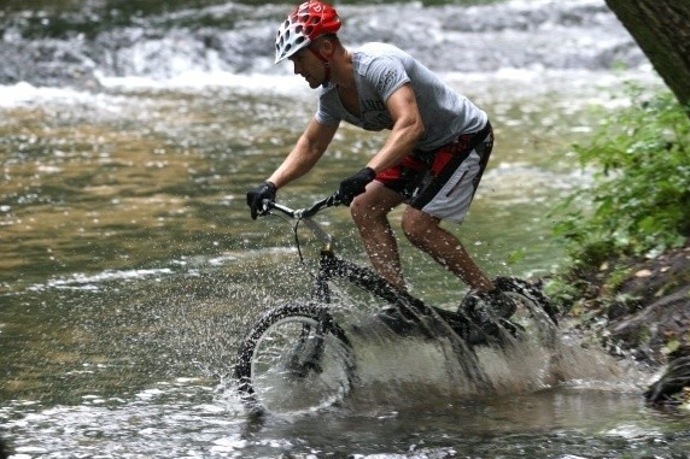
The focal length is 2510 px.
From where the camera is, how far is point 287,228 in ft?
78.2

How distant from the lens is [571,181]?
2668cm

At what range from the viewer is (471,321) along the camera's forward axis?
14.8 m

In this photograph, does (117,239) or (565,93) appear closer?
(117,239)

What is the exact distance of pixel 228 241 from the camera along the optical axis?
22301 millimetres

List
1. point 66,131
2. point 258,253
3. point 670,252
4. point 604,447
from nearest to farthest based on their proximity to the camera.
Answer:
1. point 604,447
2. point 670,252
3. point 258,253
4. point 66,131

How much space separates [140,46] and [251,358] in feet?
99.3

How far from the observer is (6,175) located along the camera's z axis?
2782 cm

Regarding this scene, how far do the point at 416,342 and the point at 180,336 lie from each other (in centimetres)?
322

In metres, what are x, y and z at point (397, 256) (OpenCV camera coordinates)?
(0.30, 0.15, 14.48)

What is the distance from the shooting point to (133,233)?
75.3 feet

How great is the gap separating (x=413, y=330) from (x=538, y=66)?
29075 millimetres

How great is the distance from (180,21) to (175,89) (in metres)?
6.82

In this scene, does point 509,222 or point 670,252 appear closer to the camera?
point 670,252

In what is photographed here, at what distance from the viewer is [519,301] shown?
50.1ft

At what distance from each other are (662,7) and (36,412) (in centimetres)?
523

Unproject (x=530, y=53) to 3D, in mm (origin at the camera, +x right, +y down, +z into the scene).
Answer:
(3218, -3062, 43723)

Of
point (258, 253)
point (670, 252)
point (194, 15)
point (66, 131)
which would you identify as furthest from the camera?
point (194, 15)

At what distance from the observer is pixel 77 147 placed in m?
30.7

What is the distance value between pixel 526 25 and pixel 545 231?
2498 cm

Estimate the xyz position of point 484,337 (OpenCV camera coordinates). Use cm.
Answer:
(82, 64, 1478)

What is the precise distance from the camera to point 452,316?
48.3 feet

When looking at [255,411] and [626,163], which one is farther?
[626,163]
